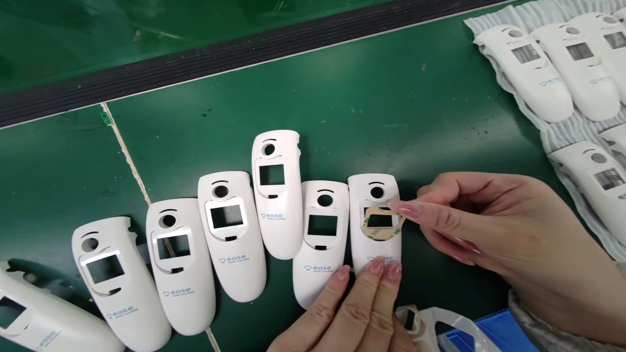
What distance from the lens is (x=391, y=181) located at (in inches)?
6.09

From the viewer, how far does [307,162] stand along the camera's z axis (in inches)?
6.24

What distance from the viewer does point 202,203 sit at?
0.136 metres

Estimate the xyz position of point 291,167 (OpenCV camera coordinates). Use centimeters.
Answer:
(-1.7, -0.9, 13.2)

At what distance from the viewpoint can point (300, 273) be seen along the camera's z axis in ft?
0.451

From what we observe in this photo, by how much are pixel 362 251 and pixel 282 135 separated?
5.56 inches

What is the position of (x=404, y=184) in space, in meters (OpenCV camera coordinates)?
(0.083, 0.010, 0.164)

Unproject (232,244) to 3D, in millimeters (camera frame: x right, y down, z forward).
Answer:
(-62, 70, 134)

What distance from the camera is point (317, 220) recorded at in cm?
15.0

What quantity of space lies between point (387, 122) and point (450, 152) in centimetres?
7.1

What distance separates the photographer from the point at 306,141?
0.161m

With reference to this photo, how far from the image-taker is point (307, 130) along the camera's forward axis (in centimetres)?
16.2

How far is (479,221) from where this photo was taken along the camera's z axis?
0.099 m

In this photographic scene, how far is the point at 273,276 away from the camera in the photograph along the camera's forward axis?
0.149m

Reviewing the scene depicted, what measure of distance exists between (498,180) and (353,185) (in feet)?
0.296
